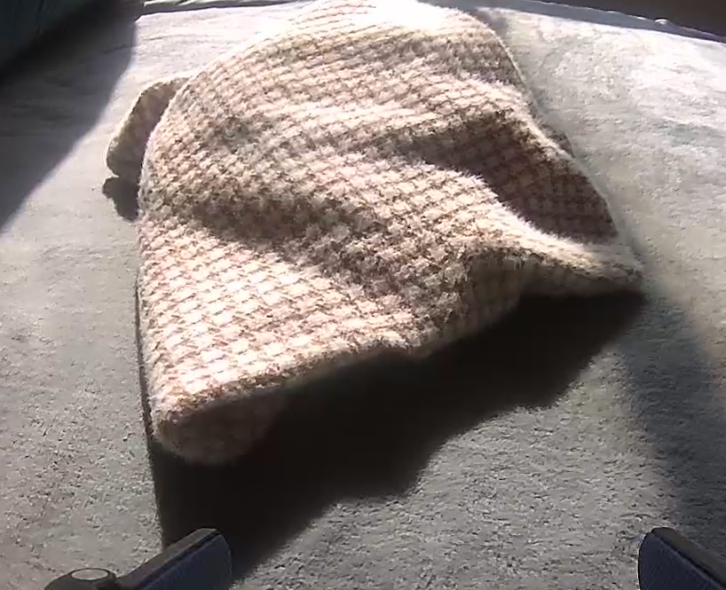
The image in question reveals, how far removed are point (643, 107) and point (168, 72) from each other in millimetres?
522

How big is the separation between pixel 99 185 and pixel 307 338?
0.30m

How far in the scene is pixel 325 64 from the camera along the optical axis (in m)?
0.44

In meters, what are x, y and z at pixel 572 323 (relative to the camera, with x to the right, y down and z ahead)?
(0.125, 0.016, 0.382)

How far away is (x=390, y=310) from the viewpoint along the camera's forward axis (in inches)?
13.41

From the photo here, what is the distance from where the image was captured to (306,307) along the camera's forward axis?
338 millimetres

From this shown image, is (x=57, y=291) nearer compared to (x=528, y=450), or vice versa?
(x=528, y=450)

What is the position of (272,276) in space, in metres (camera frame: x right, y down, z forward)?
(-0.049, -0.011, 0.354)

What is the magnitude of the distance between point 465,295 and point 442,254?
0.03 meters

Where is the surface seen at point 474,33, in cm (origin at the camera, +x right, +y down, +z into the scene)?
(8.0, -20.5, 48.2)

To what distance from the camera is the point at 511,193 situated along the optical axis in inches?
16.37

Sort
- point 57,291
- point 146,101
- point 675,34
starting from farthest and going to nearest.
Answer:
point 675,34 → point 146,101 → point 57,291

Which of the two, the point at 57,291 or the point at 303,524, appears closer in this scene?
the point at 303,524

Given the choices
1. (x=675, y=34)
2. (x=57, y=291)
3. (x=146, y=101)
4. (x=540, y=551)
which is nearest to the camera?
(x=540, y=551)

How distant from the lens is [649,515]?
0.28 meters

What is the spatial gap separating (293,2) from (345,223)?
679mm

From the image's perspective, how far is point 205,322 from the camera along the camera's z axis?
1.090ft

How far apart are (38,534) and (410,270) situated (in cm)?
23.6

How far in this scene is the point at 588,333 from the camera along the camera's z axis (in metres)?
0.38

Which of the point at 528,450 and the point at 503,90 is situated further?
the point at 503,90

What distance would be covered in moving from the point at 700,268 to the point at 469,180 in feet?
0.59

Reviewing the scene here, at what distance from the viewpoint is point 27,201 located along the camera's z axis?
0.51 m

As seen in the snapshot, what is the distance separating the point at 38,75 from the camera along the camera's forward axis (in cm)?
74.8
